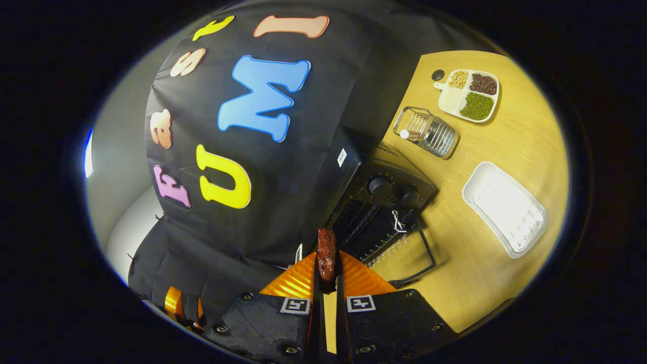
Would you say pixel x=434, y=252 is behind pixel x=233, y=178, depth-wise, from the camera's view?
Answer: no
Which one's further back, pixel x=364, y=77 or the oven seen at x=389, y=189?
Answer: pixel x=364, y=77
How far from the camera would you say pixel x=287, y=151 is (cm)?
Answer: 56.8 cm
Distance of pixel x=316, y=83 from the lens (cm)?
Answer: 43.3 cm
